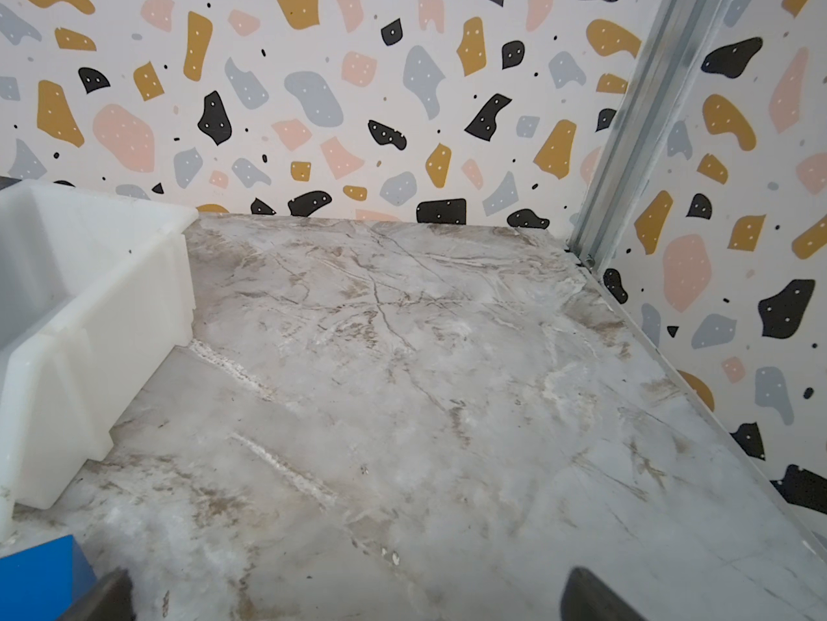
Project the fingertip-to-blue lego vector onto the approach axis: how long is it, in millimeters? Roughly is fine.
Around 40 mm.
Is the blue lego located at the right of the gripper, in this picture?
No.
